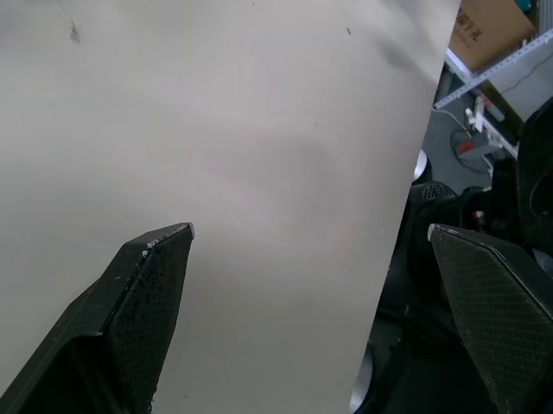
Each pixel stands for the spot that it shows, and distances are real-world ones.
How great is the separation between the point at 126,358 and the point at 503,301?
0.074 meters

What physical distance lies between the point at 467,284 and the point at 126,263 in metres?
0.078

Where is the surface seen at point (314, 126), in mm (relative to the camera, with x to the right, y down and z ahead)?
(18, -40, 172)

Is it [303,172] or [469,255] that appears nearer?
[469,255]

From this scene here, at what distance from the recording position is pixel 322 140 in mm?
172

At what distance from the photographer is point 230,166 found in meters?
0.140

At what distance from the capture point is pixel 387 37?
0.238 metres

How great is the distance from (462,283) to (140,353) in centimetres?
7.6

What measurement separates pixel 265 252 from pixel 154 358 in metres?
0.066

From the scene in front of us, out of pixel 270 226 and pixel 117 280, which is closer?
pixel 117 280

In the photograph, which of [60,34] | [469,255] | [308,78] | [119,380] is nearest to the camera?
[119,380]

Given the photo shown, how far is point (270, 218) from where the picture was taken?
0.141m

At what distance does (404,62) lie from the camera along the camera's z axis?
0.244m

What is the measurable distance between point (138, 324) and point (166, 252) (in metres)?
0.019

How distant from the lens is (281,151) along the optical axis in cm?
15.6

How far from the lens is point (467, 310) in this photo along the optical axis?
3.19 inches

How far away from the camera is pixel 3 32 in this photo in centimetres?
11.4

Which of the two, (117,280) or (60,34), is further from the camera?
(60,34)

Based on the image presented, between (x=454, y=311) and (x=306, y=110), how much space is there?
11.8 centimetres

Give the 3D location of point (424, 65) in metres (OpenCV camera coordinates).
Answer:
(0.112, -0.108, 0.258)

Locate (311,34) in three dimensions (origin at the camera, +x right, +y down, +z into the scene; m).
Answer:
(0.019, -0.101, 0.197)

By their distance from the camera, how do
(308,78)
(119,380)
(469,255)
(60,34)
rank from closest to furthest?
(119,380) → (469,255) → (60,34) → (308,78)

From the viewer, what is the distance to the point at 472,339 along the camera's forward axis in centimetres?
7.9
